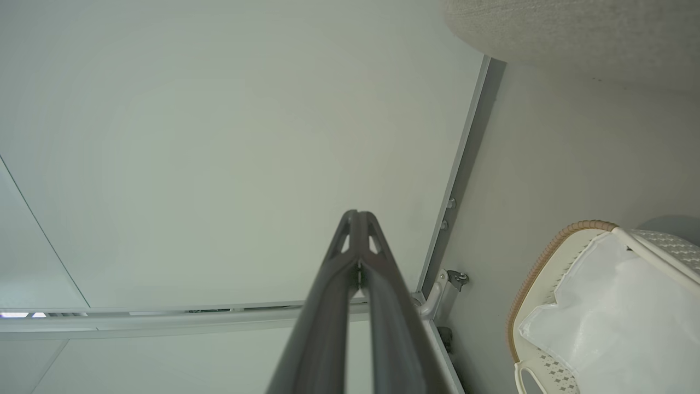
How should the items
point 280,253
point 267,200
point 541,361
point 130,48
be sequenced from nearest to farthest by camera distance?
1. point 541,361
2. point 130,48
3. point 267,200
4. point 280,253

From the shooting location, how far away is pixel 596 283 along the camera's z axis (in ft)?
1.355

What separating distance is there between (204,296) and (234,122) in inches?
24.73

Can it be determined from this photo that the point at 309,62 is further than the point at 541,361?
Yes

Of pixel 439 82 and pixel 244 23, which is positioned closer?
pixel 244 23

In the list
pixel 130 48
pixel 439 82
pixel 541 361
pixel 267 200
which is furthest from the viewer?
pixel 267 200

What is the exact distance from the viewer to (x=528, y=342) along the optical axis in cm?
47.8

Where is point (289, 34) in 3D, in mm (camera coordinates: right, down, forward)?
(-135, -397, 583)

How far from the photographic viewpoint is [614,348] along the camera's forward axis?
1.282ft

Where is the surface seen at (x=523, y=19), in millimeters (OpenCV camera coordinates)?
(152, -171, 228)

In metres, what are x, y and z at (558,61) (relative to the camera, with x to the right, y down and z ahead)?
(0.203, -0.151, 0.255)

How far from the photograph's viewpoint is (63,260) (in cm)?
76.7

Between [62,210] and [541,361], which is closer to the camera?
[541,361]

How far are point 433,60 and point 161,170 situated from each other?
730 mm

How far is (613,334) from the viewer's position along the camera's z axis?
1.295 feet

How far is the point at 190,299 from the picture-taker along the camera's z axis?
93.7 centimetres

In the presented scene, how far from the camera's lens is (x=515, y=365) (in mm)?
462

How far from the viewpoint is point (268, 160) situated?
717 mm

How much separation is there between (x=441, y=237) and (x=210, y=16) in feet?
3.197

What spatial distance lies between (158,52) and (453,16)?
0.573 metres

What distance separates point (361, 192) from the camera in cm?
82.0

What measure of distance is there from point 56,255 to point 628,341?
1.336 m

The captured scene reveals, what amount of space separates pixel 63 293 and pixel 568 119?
147.5cm
